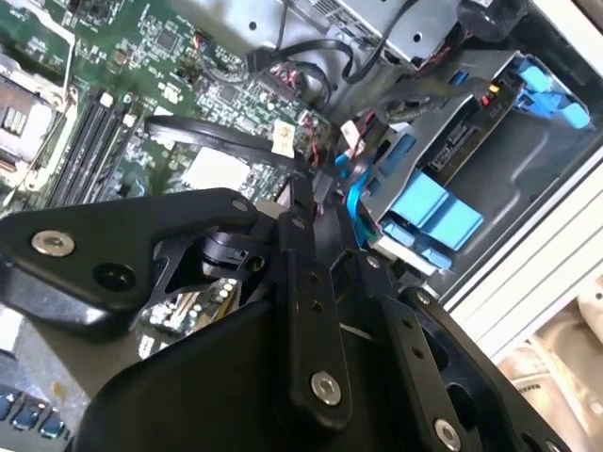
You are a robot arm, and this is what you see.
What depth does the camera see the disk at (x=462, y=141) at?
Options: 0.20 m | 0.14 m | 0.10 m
0.20 m

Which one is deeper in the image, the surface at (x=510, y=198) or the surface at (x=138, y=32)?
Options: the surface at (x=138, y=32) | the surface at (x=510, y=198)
the surface at (x=138, y=32)

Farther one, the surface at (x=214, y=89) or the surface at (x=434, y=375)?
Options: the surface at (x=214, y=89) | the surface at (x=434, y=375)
the surface at (x=214, y=89)

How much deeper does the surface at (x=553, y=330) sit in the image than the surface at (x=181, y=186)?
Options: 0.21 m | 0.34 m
0.34 m

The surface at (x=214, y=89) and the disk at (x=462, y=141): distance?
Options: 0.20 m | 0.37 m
0.20 m

